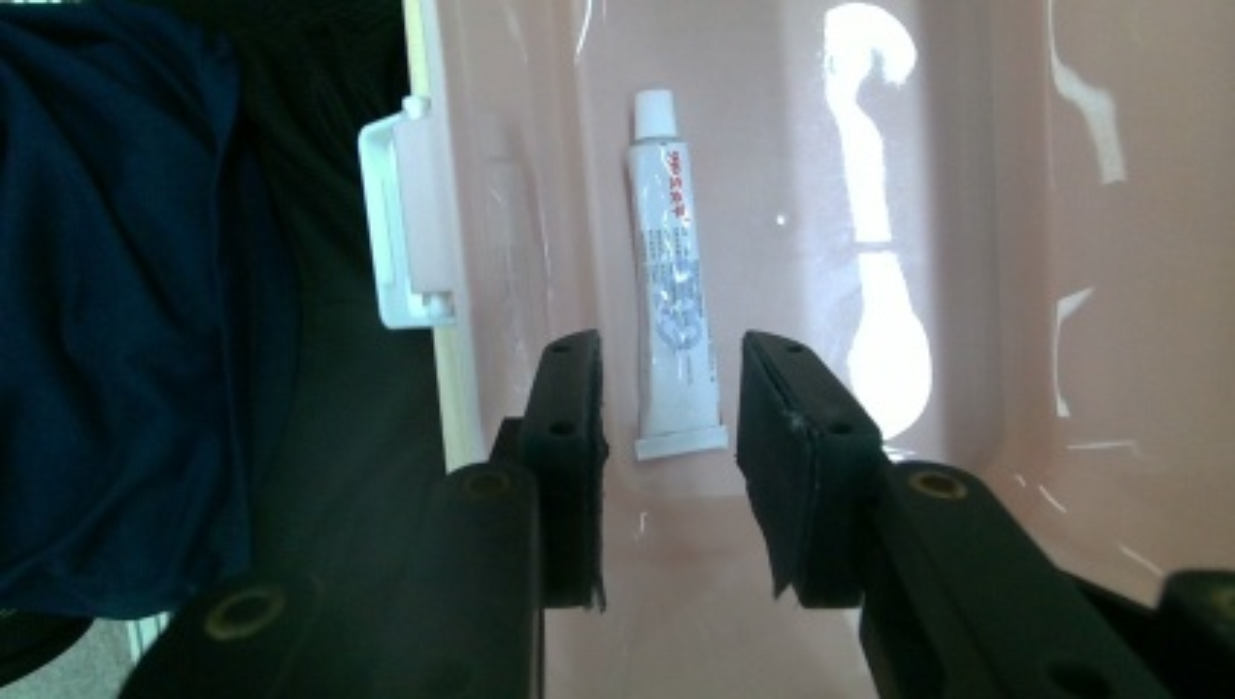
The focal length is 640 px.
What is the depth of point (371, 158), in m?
0.138
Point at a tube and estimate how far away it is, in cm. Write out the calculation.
Location: (674, 298)
Edge pixels: (673, 114), (681, 452)
Size in pixels = √((681 - 673)² + (452 - 114)²) = 338 px
True size ≈ 12.4 cm
Distance from the camera = focal length × true size / size in pixels = 640 × 12.4 / 338 = 23.5 cm
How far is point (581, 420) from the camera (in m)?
0.080
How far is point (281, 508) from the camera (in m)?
0.321
